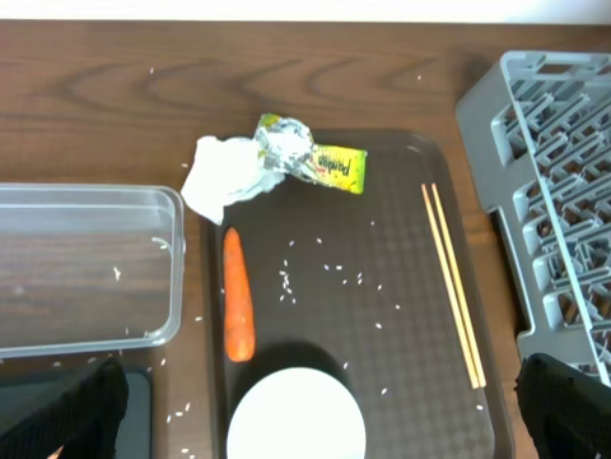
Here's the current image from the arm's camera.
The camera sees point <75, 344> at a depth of 15 inches.
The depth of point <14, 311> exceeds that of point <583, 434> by 13 inches.
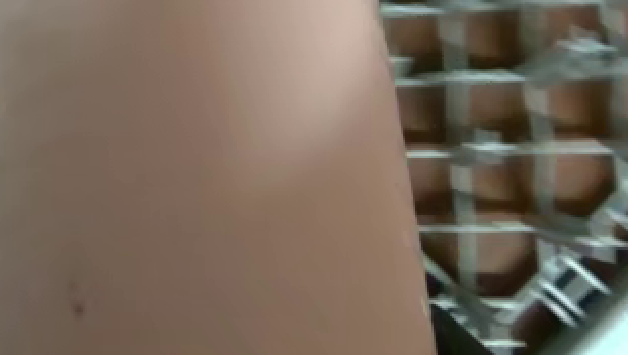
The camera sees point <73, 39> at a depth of 3 inches.
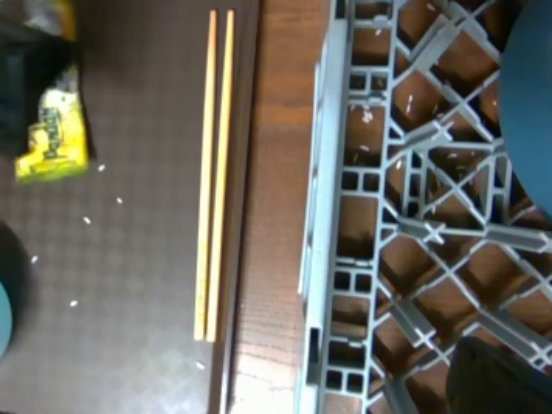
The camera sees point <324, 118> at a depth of 10 inches.
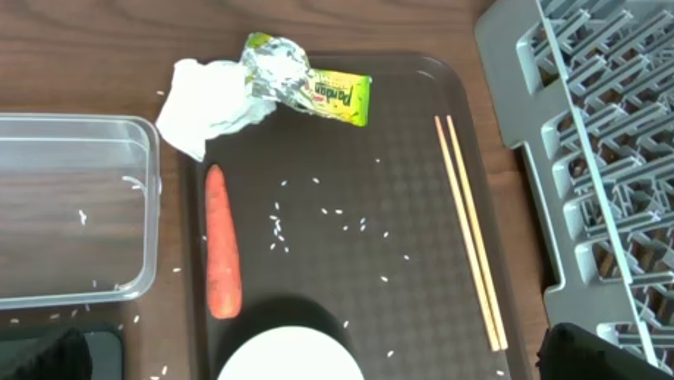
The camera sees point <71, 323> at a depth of 15 inches.
